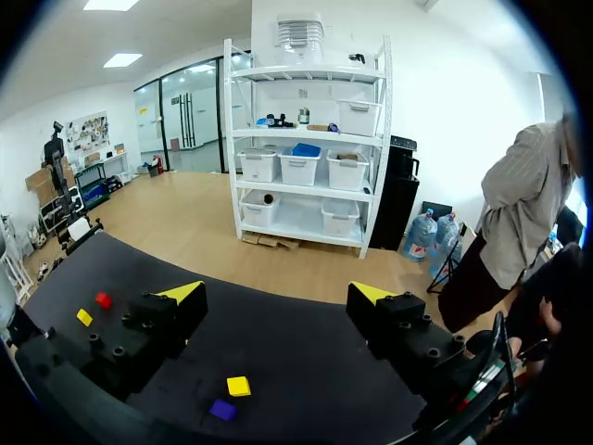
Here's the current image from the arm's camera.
distance from the spot at pixel <388, 69> to the spot at pixel <321, 64> (m)?
0.44
What distance is the spot at pixel <264, 172> from the camera at (m)?
1.44
Is the spot at pixel <388, 69> in excess of 0.44 m from the lens?
Yes.
distance camera the spot at pixel <253, 319>
(in m)
0.35
Report the depth value at the spot at pixel <321, 64>. (in m)
0.98
How far is the spot at pixel <326, 274> from where the picture was taken (m)?
1.41
Does the spot at pixel <331, 254> sit beyond the 3 m mark from the camera?
No.
How distant is the spot at pixel <347, 83> from the spot at pixel <264, 172> (m)?
1.06
